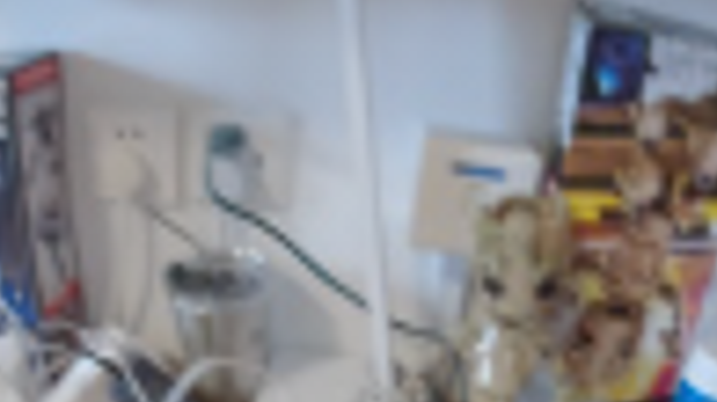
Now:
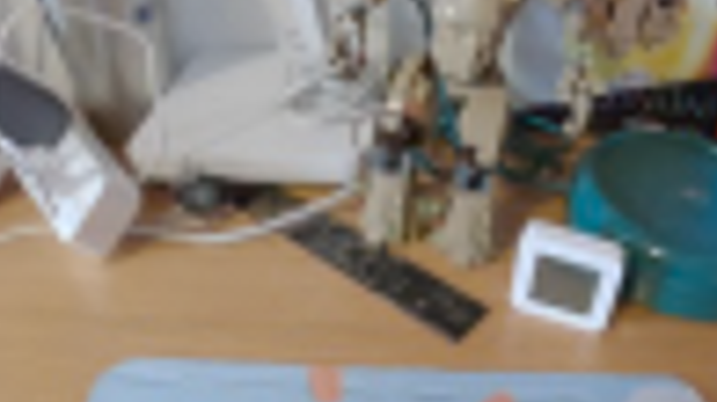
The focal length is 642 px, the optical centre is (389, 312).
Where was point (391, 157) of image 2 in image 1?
out of view
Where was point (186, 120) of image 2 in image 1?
out of view
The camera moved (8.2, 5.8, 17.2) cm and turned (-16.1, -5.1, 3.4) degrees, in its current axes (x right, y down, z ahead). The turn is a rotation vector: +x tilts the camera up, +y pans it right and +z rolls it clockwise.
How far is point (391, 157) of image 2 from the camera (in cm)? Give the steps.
Same point in image 1: out of view, so can't triangulate
Depth: about 29.2 cm
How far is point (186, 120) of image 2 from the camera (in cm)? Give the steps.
Same point in image 1: out of view, so can't triangulate
Depth: about 35.8 cm
